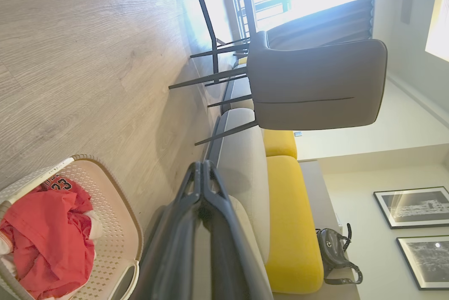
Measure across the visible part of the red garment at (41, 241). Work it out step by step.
Actual span ≈ 15.5 cm
Opposite edges: (12, 252), (90, 225)
Span in pixels = √((90 - 12)² + (252 - 225)²) = 83 px
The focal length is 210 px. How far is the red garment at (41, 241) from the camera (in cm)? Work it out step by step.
Distance = focal length · actual span / span in pixels = 210 · 15.5 / 83 = 39.2 cm
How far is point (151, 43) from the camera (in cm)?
96.7
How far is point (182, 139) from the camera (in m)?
1.132
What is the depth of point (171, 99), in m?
1.084
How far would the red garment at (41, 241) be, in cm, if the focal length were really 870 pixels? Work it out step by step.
Distance = focal length · actual span / span in pixels = 870 · 15.5 / 83 = 162.5 cm
